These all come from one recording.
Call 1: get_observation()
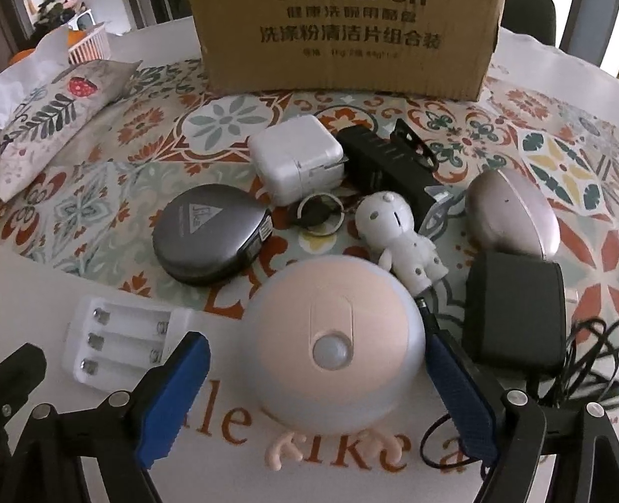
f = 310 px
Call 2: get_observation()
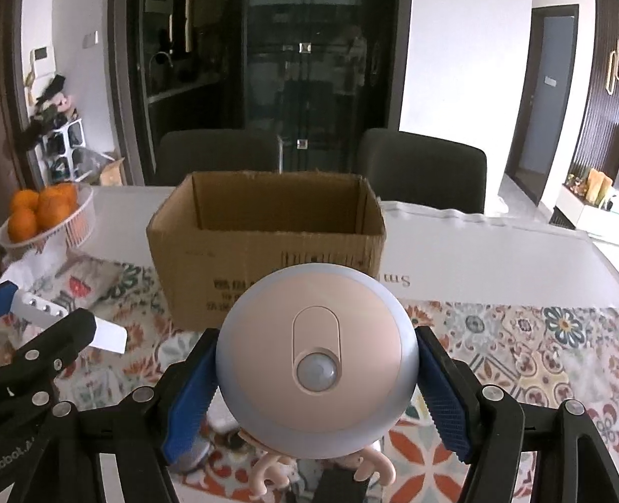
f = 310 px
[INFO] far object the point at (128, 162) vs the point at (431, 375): The point at (128, 162)
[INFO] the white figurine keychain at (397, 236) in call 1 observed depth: 131 millimetres
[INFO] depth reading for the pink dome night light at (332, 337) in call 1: 98 millimetres
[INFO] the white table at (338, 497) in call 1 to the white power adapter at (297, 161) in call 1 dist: 154 millimetres
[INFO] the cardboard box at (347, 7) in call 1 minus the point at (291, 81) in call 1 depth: -62 millimetres
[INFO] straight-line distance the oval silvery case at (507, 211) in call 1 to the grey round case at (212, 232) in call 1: 140 millimetres
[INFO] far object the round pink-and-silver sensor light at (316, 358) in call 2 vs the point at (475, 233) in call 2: The point at (475, 233) in call 2
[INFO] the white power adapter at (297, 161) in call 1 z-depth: 149 millimetres
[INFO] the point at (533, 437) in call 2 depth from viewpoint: 53 millimetres
